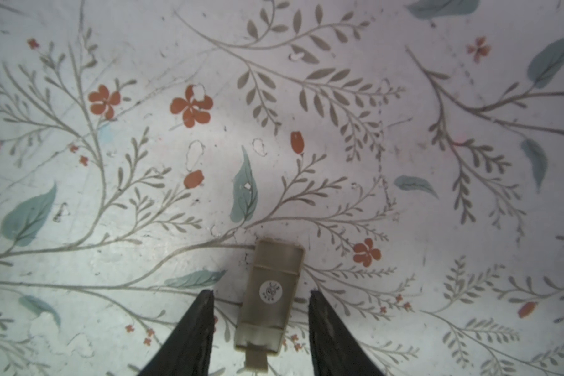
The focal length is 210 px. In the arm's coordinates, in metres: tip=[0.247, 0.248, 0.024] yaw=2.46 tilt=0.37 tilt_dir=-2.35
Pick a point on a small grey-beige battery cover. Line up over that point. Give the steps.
Small grey-beige battery cover: at (270, 291)
Going straight down, the gripper lands at: (257, 292)
Gap right in the image: about 0.006 m
Gap up in the image: about -0.001 m
Image right, in the arm's axes = (cos(yaw), sin(yaw)) = (cos(2.46), sin(2.46)) = (-0.777, 0.630)
Image up, in the arm's axes = (-sin(yaw), cos(yaw)) = (-0.630, -0.777)
Move = gap right * image right + gap up * image up = 0.006 * (-0.777, 0.630) + (-0.001) * (-0.630, -0.777) = (-0.004, 0.005) m
Target = tip + move = (0.247, 0.248) + (-0.004, 0.005) = (0.243, 0.253) m
Length of the move = sqrt((-0.004)^2 + 0.005^2) = 0.006 m
Lined up to begin with (within 0.02 m)? 0.006 < 0.02, so yes
